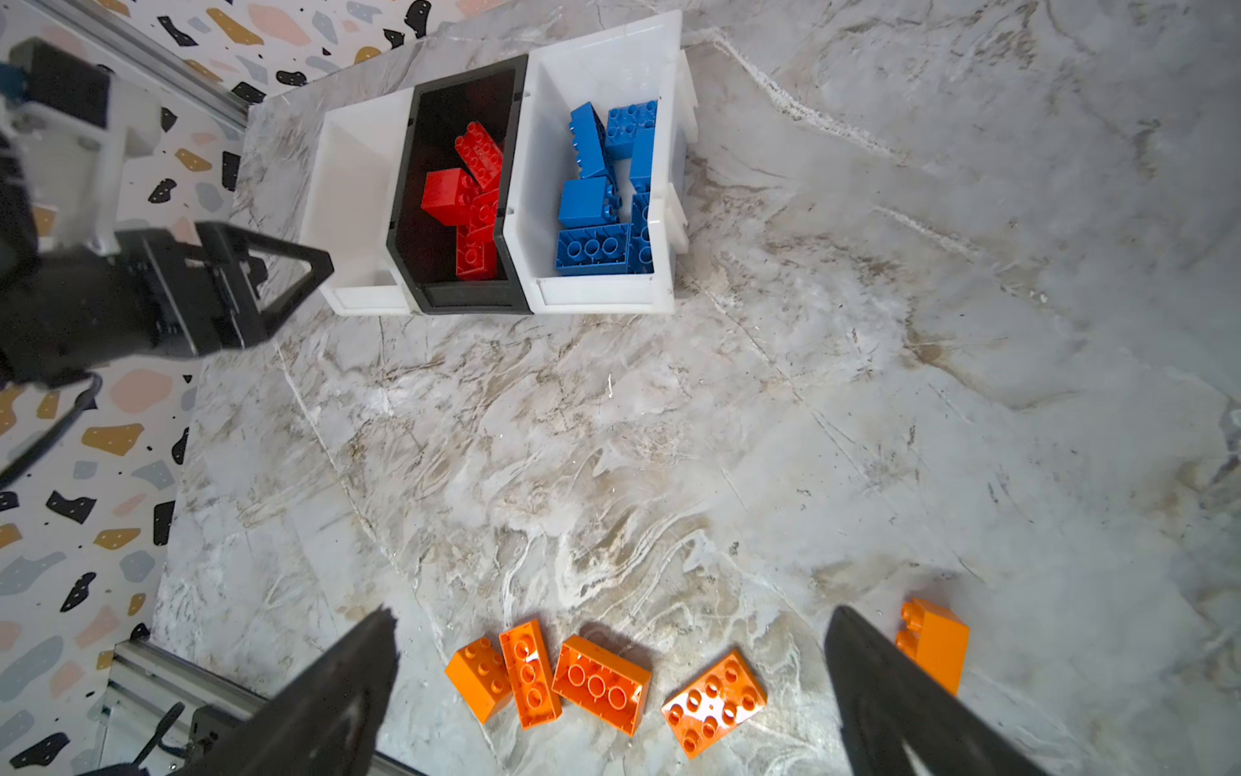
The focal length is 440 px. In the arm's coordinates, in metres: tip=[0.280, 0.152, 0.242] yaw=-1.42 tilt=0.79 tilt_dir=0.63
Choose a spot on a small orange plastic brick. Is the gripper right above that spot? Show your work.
Small orange plastic brick: at (726, 696)
Where the gripper would land: (747, 533)
Offset right in the image ≈ -0.019 m
Offset up in the image ≈ -0.092 m
Image right, in the arm's axes = (cos(yaw), sin(yaw)) = (cos(-1.42), sin(-1.42)) = (0.150, -0.989)
Image up, in the arm's axes = (-sin(yaw), cos(yaw)) = (0.989, 0.150)
Move = offset right * image right + offset up * image up = -0.019 * (0.150, -0.989) + (-0.092) * (0.989, 0.150) = (-0.094, 0.005) m
Target = tip + move = (0.280, 0.152) + (-0.094, 0.005) = (0.186, 0.157) m
Distance to move = sqrt((-0.094)^2 + 0.005^2) = 0.094 m
Lined up (within 0.02 m)? 0.094 >= 0.02, so no
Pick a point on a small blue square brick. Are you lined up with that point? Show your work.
Small blue square brick: at (635, 117)
Where the gripper would land: (747, 533)
Offset right in the image ≈ -0.062 m
Offset up in the image ≈ 0.305 m
Image right, in the arm's axes = (cos(yaw), sin(yaw)) = (cos(-1.42), sin(-1.42)) = (0.150, -0.989)
Image up, in the arm's axes = (-sin(yaw), cos(yaw)) = (0.989, 0.150)
Move = offset right * image right + offset up * image up = -0.062 * (0.150, -0.989) + 0.305 * (0.989, 0.150) = (0.292, 0.107) m
Target = tip + move = (0.280, 0.152) + (0.292, 0.107) = (0.572, 0.259) m
Distance to move = sqrt(0.292^2 + 0.107^2) = 0.311 m
Lined up (within 0.02 m)? 0.311 >= 0.02, so no
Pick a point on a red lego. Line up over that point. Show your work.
Red lego: at (450, 192)
Where the gripper would land: (747, 533)
Offset right in the image ≈ -0.218 m
Offset up in the image ≈ 0.262 m
Image right, in the arm's axes = (cos(yaw), sin(yaw)) = (cos(-1.42), sin(-1.42)) = (0.150, -0.989)
Image up, in the arm's axes = (-sin(yaw), cos(yaw)) = (0.989, 0.150)
Move = offset right * image right + offset up * image up = -0.218 * (0.150, -0.989) + 0.262 * (0.989, 0.150) = (0.226, 0.255) m
Target = tip + move = (0.280, 0.152) + (0.226, 0.255) = (0.506, 0.407) m
Distance to move = sqrt(0.226^2 + 0.255^2) = 0.341 m
Lined up to begin with (within 0.02 m)? 0.341 >= 0.02, so no
